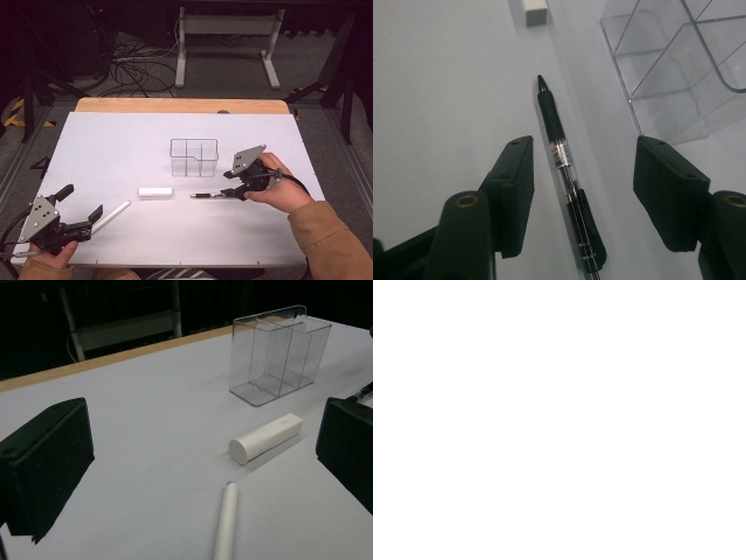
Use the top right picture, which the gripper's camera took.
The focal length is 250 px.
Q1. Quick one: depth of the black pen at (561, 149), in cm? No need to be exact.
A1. About 17 cm from the camera.

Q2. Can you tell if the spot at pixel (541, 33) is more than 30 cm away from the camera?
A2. no

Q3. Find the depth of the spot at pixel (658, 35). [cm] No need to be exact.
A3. Maybe 15 cm.

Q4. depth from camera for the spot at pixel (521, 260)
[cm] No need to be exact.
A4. Its depth is about 16 cm.

